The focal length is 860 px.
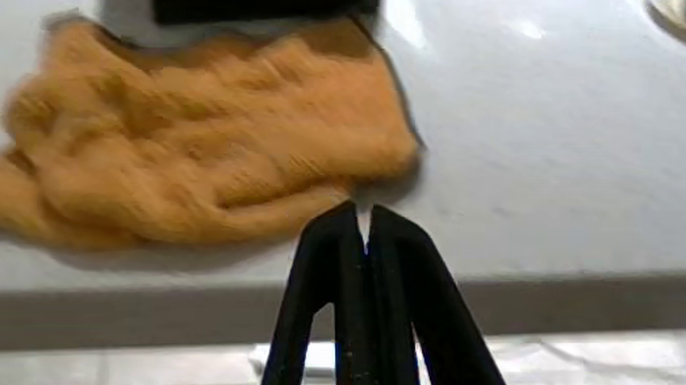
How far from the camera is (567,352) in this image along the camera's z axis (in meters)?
1.50

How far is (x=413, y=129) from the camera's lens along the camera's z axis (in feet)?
1.38

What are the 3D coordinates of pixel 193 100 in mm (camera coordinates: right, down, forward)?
(-65, -41, 377)

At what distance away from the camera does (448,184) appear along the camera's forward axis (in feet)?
1.29

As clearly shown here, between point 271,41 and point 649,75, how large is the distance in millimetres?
202

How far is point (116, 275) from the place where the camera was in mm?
334

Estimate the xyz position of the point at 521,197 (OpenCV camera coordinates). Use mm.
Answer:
(79, 2, 388)

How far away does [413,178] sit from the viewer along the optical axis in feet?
1.30

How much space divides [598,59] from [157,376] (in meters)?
1.18

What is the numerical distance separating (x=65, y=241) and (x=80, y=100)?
0.211 feet

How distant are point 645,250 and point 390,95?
14.7cm

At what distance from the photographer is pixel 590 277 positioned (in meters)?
0.35

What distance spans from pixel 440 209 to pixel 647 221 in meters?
0.09

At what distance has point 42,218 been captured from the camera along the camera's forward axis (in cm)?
34.5

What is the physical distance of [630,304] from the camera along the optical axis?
360 mm

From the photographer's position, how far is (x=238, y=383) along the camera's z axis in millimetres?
1485

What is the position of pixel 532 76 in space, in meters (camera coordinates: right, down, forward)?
(0.100, -0.061, 0.465)
